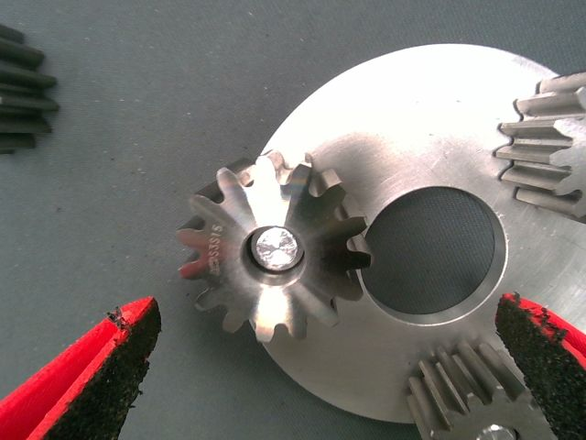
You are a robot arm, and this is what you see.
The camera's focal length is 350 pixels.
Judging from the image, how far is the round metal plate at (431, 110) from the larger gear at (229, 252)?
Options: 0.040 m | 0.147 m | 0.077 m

0.077 m

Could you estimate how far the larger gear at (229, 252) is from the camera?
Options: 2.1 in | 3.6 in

3.6 in

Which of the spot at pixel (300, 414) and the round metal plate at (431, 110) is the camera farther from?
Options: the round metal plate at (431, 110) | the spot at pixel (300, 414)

the spot at pixel (300, 414)

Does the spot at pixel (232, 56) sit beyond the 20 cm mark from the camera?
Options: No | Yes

No

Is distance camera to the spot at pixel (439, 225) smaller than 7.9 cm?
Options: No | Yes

No

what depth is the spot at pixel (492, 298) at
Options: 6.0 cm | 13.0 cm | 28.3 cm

13.0 cm

